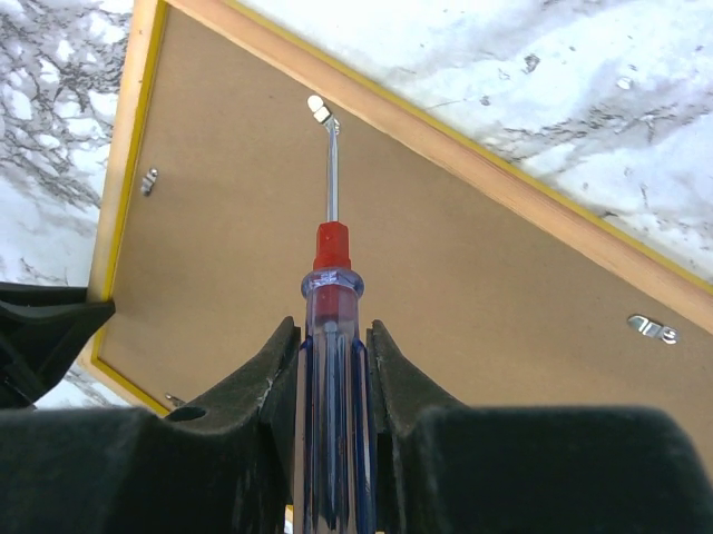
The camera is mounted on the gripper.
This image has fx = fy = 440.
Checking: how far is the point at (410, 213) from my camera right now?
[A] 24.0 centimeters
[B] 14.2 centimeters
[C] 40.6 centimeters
[A]
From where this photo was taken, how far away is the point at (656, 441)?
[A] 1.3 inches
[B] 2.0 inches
[A]
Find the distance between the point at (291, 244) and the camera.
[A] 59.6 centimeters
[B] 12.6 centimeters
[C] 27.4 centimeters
[C]
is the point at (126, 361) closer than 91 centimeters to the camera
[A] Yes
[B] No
[A]
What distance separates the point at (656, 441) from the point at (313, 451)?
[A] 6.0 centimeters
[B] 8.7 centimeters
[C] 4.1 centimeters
[B]
